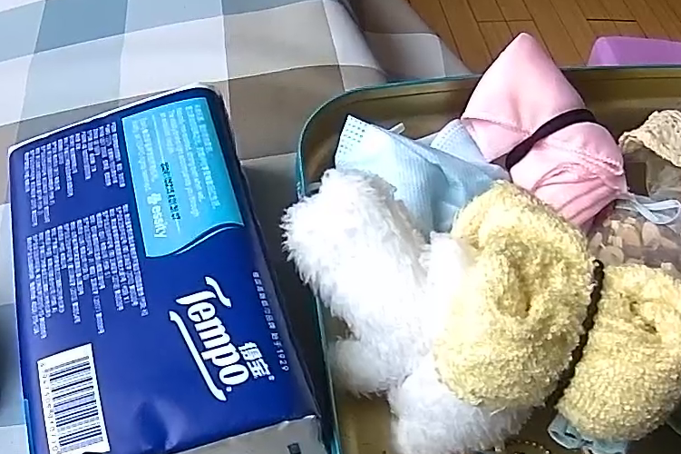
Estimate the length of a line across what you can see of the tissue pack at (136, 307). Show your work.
Physical span ≈ 8.9 cm
Edges: (18, 340), (268, 272)
Apparent span = √((268 - 18)² + (340 - 272)²) = 259 px
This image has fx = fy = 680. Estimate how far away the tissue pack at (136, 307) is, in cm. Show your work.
Distance = focal length · physical span / apparent span = 680 · 8.9 / 259 = 23.4 cm
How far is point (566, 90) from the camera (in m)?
0.255
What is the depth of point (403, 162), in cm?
26.0
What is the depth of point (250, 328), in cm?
21.1
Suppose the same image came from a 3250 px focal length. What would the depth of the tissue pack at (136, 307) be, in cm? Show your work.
Distance = focal length · physical span / apparent span = 3250 · 8.9 / 259 = 111.7 cm
